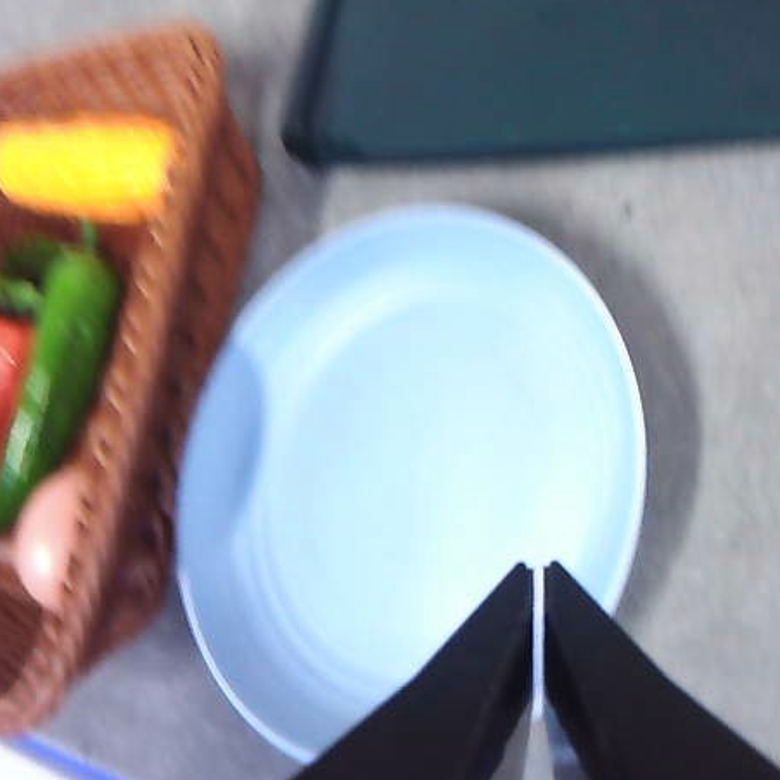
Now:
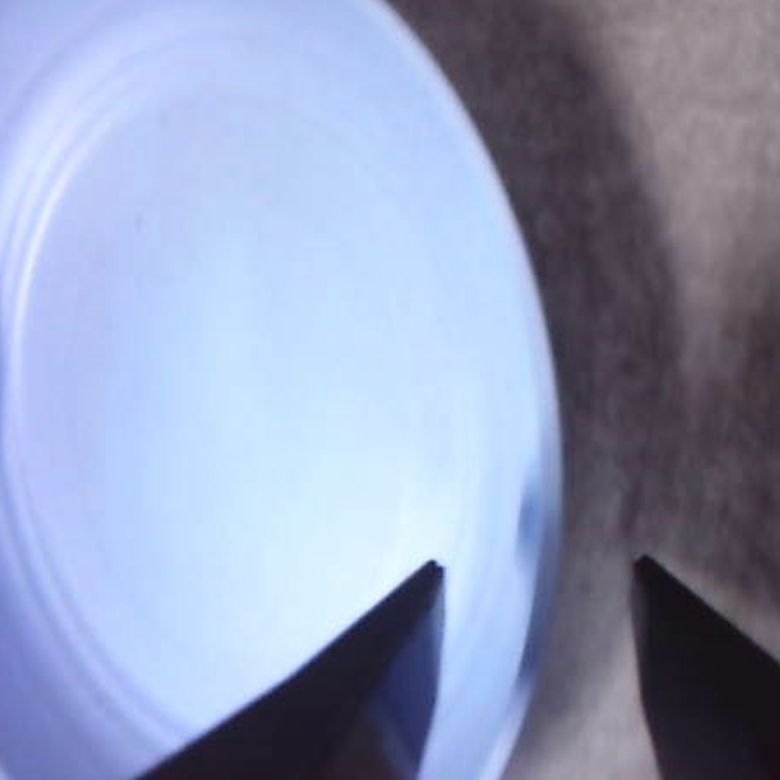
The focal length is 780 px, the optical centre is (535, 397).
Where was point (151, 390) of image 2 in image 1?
[370, 456]
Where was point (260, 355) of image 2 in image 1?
[450, 429]
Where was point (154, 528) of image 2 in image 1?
[361, 543]
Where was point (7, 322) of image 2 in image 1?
[269, 421]
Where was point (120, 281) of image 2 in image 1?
[357, 393]
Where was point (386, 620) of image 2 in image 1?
on the gripper
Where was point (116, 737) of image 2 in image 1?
[315, 689]
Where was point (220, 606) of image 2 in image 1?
[405, 587]
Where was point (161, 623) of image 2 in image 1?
[358, 606]
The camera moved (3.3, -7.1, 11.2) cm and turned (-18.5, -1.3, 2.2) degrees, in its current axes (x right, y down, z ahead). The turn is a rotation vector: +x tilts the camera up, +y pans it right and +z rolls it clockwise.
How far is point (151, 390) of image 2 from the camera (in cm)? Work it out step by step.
Same point in image 1: (370, 456)
Lens distortion: small
Corrected for the turn = (370, 456) rotated by (18.5, 1.3, -2.2) degrees = (382, 207)
Shift in x = 382 - 151 = 231 px
Pixels from centre = 382 - 535 = -153 px
Depth = (focal length · move right - pixels from centre · move ahead) / shift = (780 · 3.3 - (-153) · 11.2) / 231 = (2574 - (-1713.6)) / 231 = 4287.6 / 231 = 18.6 cm
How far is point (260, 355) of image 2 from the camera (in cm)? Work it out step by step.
Same point in image 1: (450, 429)
Lens distortion: small
Corrected for the turn = (450, 429) rotated by (18.5, 1.3, -2.2) degrees = (461, 174)
Shift in x = 461 - 260 = 201 px
Pixels from centre = 461 - 535 = -74 px
Depth = (focal length · move right - pixels from centre · move ahead) / shift = (780 · 3.3 - (-74) · 11.2) / 201 = (2574 - (-828.8)) / 201 = 3402.8 / 201 = 16.9 cm
